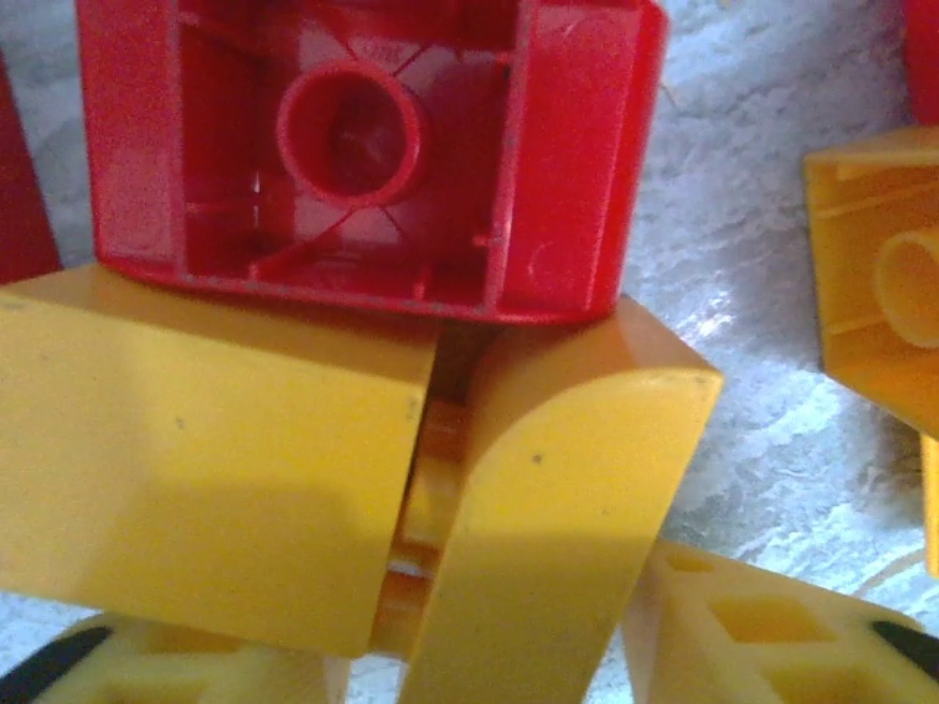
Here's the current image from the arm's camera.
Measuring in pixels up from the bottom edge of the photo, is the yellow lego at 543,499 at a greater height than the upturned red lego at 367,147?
no
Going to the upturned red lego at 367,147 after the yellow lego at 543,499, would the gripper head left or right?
left
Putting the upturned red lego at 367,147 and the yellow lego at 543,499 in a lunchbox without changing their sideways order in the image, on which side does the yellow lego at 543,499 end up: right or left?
right
